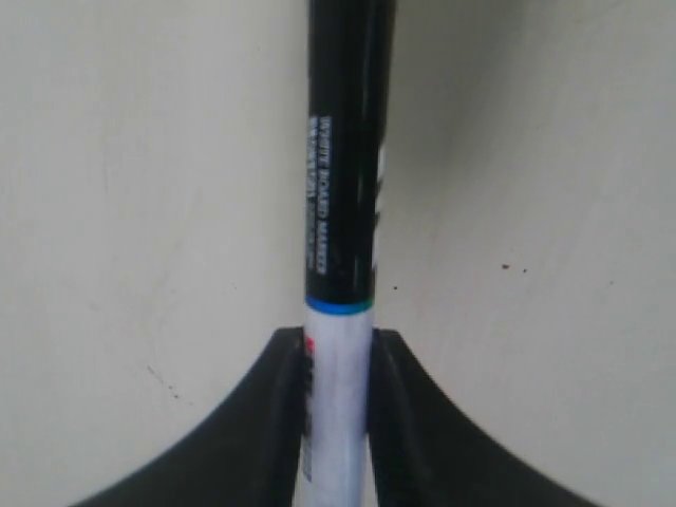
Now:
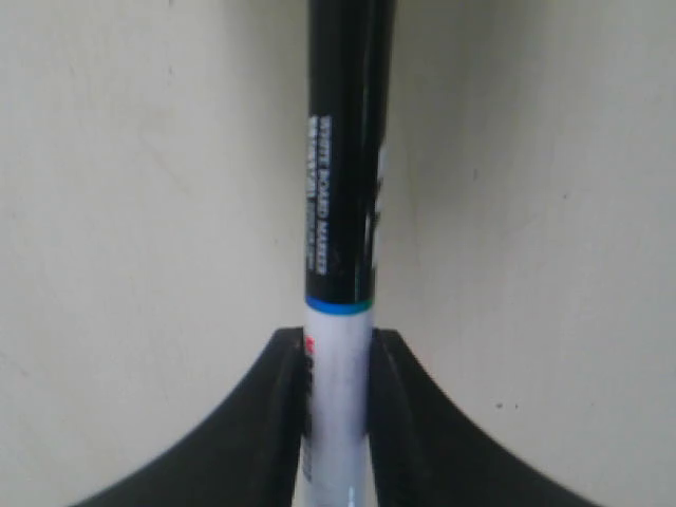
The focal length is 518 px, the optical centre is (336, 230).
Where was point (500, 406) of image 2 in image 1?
[506, 277]
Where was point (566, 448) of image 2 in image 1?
[568, 344]
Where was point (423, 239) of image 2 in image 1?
[476, 20]
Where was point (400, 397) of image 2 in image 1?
on the gripper
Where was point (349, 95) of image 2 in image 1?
moved
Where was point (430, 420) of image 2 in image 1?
on the gripper
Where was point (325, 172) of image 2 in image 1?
moved
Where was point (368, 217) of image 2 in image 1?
moved
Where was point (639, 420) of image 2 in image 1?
[659, 318]
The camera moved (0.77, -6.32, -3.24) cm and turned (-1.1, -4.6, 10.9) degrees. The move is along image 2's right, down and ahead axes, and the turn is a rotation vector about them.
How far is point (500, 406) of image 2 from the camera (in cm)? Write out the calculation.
Same point in image 1: (506, 277)
Lens distortion: small
Corrected for the turn = (506, 277) rotated by (1.1, 4.6, -10.9) degrees = (558, 230)
Parallax in y = 230 - 406 = -176 px
Pixels from centre = 230 - 230 = 0 px
Depth = (focal length · move down - pixels from centre · move ahead) / parallax = (518 · (-6.32) - 0 · (-3.24)) / (-176) = (-3273.76 - 0) / (-176) = -3273.76 / (-176) = 18.6 cm
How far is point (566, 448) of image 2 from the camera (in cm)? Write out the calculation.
Same point in image 1: (568, 344)
Lens distortion: small
Corrected for the turn = (568, 344) rotated by (1.1, 4.6, -10.9) degrees = (636, 287)
Parallax in y = 287 - 448 = -161 px
Pixels from centre = 287 - 230 = 57 px
Depth = (focal length · move down - pixels from centre · move ahead) / parallax = (518 · (-6.32) - 57 · (-3.24)) / (-161) = (-3273.76 - (-184.68)) / (-161) = -3089.08 / (-161) = 19.2 cm
